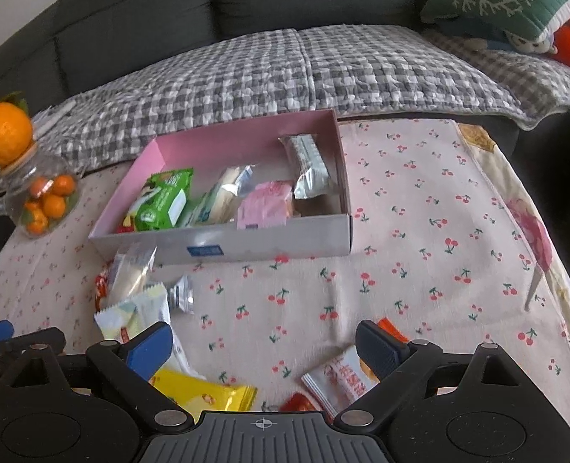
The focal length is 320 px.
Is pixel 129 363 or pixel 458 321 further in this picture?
pixel 458 321

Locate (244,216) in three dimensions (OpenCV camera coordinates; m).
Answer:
(-0.031, -0.012, 0.247)

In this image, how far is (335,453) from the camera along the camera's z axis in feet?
0.147

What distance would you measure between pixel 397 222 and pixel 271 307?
5.41 inches

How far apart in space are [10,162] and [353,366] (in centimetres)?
49.9

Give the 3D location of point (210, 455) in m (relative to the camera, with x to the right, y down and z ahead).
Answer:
(-0.012, 0.038, 0.044)

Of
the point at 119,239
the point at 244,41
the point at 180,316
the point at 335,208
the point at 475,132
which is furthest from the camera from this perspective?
the point at 244,41

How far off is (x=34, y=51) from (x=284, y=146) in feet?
3.744

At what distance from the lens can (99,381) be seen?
0.226 feet

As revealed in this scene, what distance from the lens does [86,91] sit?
2.660 ft

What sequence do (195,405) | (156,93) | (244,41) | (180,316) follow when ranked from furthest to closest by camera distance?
(244,41), (156,93), (180,316), (195,405)

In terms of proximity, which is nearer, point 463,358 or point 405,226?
point 463,358

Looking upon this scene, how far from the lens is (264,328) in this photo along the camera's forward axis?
0.746 ft

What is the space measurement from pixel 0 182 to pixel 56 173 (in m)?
0.270

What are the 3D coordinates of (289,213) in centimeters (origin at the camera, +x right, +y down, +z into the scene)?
(0.3, -1.4, 24.6)

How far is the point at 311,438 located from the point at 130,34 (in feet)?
3.447

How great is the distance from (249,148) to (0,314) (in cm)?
41.9

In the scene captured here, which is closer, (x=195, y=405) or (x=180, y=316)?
(x=195, y=405)

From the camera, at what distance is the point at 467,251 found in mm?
241

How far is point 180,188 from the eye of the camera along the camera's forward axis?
1.065ft

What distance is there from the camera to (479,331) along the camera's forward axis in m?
0.191

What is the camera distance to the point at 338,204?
30.9cm

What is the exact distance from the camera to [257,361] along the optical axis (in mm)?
209
